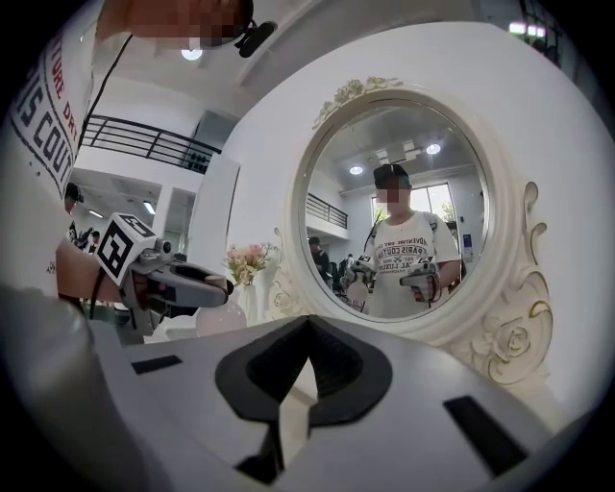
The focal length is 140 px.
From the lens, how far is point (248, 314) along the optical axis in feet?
1.538

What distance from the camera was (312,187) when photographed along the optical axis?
0.446 meters

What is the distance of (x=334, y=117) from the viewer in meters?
0.377

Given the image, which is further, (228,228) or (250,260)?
(228,228)

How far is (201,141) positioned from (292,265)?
15.403 ft

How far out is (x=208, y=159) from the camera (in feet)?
10.892

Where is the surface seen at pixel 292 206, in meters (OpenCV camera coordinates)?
(-0.050, -0.120, 0.444)

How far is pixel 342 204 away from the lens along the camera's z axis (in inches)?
14.80

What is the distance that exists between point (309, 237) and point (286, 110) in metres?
0.830

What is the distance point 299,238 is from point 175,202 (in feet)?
13.768

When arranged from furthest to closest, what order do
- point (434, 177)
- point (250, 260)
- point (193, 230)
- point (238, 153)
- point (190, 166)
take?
point (190, 166) > point (238, 153) > point (193, 230) > point (250, 260) > point (434, 177)

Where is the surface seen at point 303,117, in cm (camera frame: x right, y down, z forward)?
(-2.4, -56.6, 52.6)

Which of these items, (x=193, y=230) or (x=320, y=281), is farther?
(x=193, y=230)

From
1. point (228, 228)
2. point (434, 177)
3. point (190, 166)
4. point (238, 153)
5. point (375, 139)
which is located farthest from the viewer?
point (190, 166)

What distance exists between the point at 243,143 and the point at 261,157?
32.74 inches

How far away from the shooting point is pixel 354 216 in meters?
0.349

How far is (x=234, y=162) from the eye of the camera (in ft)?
3.722

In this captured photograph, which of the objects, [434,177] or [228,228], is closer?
[434,177]

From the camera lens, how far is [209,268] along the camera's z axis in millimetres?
960

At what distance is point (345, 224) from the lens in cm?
36.2

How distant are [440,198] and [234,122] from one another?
549.7cm

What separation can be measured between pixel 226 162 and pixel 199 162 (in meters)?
3.563

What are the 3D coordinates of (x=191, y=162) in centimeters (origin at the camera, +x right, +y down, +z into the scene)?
(-321.4, -224.6, 303.9)
